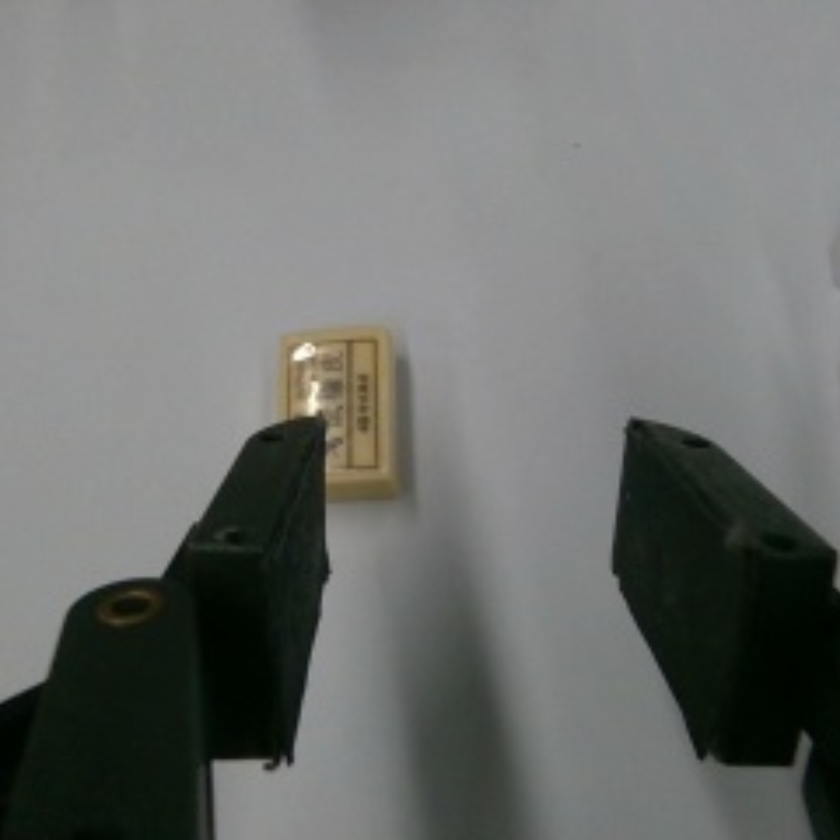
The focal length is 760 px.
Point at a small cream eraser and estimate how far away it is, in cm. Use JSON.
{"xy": [334, 386], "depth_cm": 14.9}
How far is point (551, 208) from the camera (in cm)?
17.4
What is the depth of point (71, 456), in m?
0.165
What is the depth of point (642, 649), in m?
0.136
